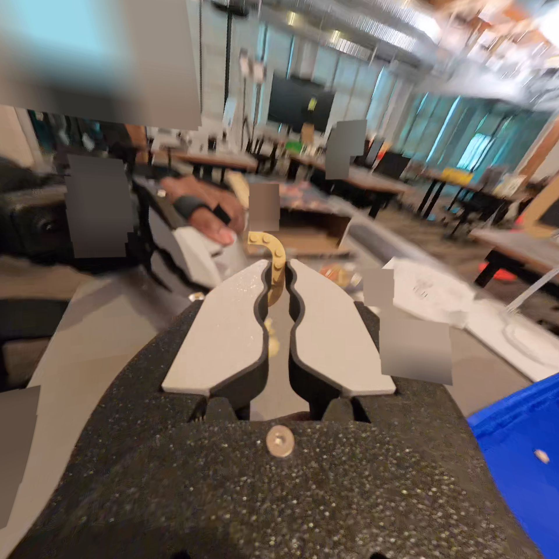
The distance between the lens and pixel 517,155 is 493 cm.
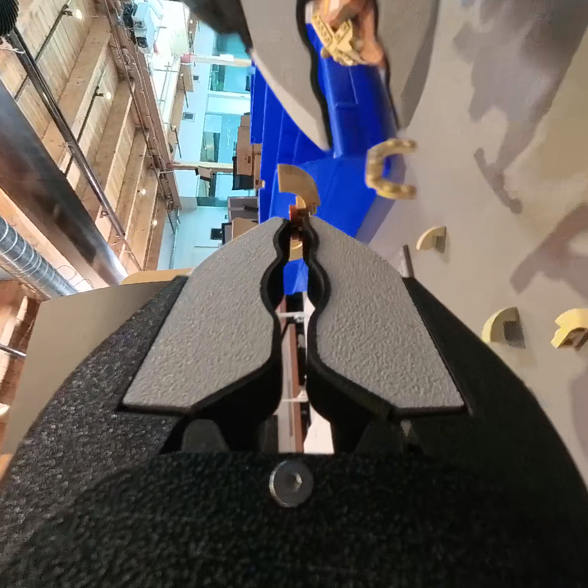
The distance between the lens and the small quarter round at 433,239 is 22 cm.
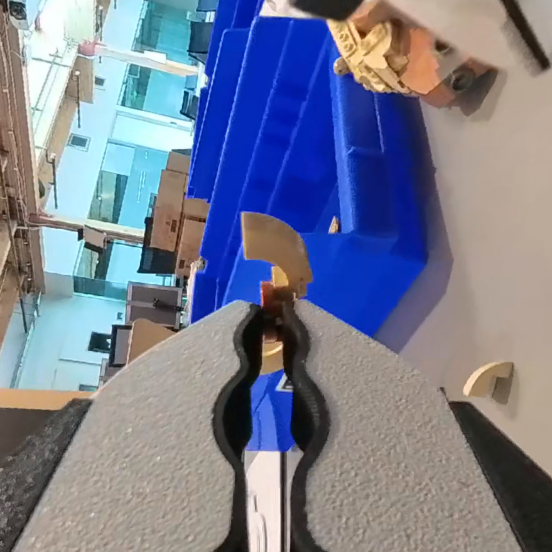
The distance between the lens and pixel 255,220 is 13 cm.
